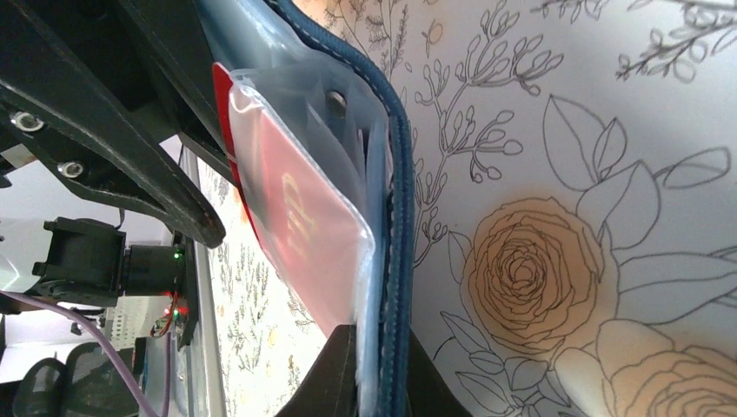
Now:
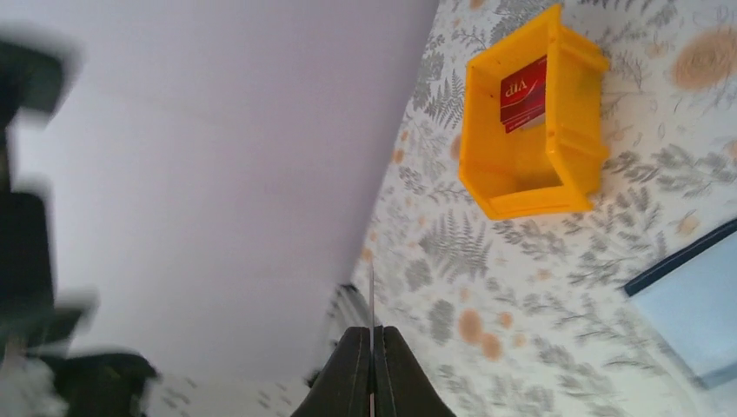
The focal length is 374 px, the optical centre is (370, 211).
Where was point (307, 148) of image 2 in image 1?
out of view
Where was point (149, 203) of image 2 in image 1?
out of view
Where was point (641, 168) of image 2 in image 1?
out of view
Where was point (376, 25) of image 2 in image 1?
out of view
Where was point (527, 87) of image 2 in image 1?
out of view
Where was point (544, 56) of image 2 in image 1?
out of view
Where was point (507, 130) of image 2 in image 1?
out of view
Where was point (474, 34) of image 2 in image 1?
out of view
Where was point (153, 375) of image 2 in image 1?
out of view
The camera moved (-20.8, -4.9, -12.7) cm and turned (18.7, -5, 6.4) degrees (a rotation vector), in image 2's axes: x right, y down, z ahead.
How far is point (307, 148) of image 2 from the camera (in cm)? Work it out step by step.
Same point in image 1: out of view, so can't triangulate
Depth ~ 70.8 cm
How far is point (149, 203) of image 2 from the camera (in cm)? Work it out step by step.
Same point in image 1: out of view, so can't triangulate
Depth ~ 63.8 cm
